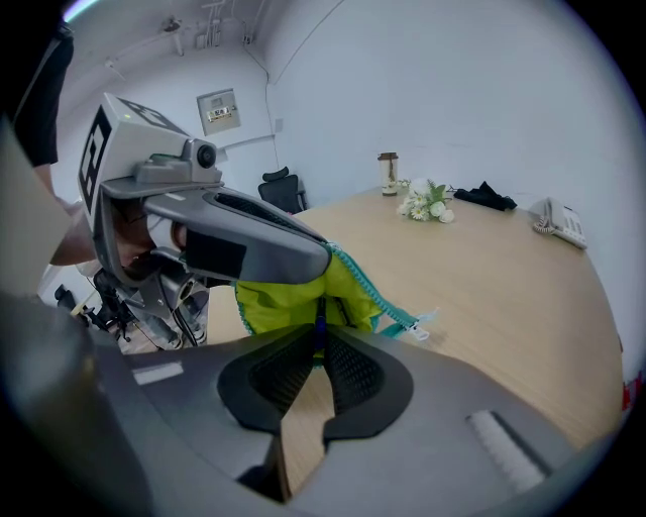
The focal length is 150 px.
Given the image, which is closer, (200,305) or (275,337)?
(275,337)

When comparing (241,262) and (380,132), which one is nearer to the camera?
(241,262)

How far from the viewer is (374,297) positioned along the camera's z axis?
0.097 metres

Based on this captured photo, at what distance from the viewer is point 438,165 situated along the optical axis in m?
0.565

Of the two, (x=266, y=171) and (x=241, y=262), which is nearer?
(x=241, y=262)

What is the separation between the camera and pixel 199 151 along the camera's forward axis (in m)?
0.079

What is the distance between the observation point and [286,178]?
169.9 centimetres

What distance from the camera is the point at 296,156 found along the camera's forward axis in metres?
1.567

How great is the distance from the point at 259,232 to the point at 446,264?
301 mm

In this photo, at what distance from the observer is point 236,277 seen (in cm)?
7.1

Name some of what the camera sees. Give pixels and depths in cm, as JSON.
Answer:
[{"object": "thin dark pen", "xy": [322, 308], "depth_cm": 11.9}]

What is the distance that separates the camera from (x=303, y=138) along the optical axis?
132.5 centimetres

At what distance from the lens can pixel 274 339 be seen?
8.0 centimetres

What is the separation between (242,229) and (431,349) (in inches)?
8.15

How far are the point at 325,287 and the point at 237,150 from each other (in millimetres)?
2176

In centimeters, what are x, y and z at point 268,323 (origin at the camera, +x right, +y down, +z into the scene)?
(-3.9, 5.1, 10.2)

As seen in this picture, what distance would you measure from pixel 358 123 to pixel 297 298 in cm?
113.9

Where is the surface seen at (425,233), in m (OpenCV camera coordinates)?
(0.247, -0.049, 0.326)
